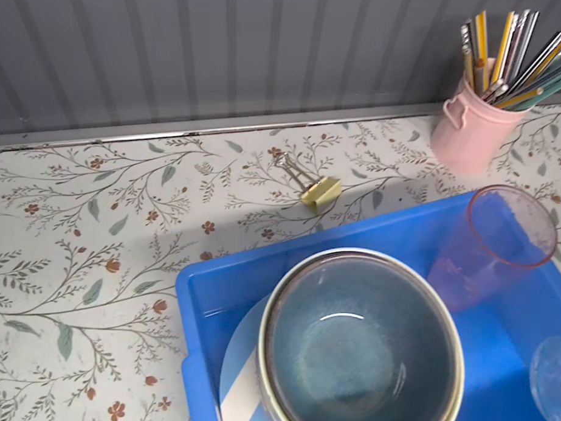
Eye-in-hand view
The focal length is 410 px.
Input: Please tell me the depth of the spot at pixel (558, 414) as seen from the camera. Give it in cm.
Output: Roughly 28.0 cm.
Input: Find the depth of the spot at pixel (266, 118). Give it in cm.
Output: About 63.2 cm.
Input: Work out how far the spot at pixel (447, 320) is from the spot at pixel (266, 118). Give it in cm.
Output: My estimate is 41.1 cm.
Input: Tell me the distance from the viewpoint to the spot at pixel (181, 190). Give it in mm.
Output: Roughly 538 mm.
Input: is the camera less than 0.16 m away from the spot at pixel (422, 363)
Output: No
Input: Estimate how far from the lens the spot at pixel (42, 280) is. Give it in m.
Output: Maybe 0.458 m.
